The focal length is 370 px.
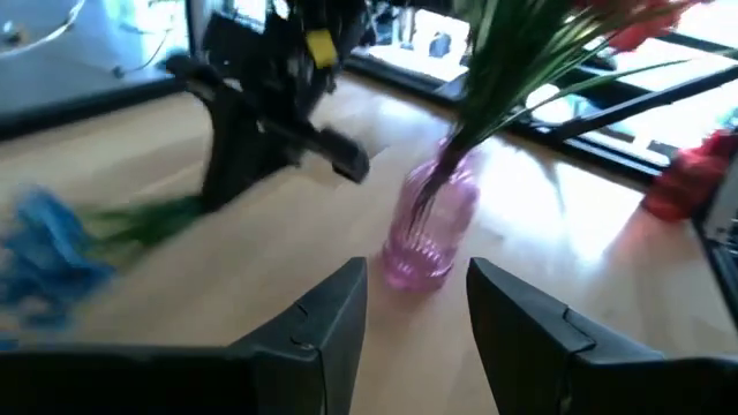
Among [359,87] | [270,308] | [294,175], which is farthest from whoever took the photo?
[359,87]

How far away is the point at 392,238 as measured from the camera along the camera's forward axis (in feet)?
1.069

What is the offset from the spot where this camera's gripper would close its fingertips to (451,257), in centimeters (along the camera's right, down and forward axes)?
(5.8, 2.0, 21.1)

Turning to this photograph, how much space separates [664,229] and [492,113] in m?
0.401

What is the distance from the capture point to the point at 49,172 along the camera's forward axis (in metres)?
0.338

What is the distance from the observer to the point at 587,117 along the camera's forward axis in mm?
590

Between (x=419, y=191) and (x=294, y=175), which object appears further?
(x=294, y=175)

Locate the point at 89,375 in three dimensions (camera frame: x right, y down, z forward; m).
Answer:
(-0.027, 0.015, 0.035)

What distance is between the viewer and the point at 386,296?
305mm

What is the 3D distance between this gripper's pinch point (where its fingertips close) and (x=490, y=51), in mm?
173

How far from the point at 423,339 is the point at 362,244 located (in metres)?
0.104

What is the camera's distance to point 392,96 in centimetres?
67.2

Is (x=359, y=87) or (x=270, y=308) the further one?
(x=359, y=87)

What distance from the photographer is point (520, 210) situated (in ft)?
1.475

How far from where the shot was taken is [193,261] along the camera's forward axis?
294mm

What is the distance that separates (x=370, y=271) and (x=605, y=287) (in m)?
0.241

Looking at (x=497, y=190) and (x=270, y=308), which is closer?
(x=270, y=308)

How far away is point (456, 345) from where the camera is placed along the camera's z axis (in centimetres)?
28.3

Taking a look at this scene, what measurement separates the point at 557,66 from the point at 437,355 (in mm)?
206

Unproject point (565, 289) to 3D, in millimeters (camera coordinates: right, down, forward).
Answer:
(185, 74, 355)

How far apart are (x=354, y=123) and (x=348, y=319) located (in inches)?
19.39

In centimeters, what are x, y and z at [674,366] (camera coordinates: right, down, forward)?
(3.0, 1.5, 3.7)

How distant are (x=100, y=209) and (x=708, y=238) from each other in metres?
0.700

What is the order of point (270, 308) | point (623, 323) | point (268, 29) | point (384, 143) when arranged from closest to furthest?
point (268, 29), point (270, 308), point (623, 323), point (384, 143)

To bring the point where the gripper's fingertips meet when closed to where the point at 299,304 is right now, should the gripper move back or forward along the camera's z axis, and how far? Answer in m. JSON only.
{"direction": "back", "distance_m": 0.034}

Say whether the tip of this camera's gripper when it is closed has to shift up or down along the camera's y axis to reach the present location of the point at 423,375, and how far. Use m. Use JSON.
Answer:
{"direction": "down", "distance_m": 0.094}

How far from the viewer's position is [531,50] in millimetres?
213
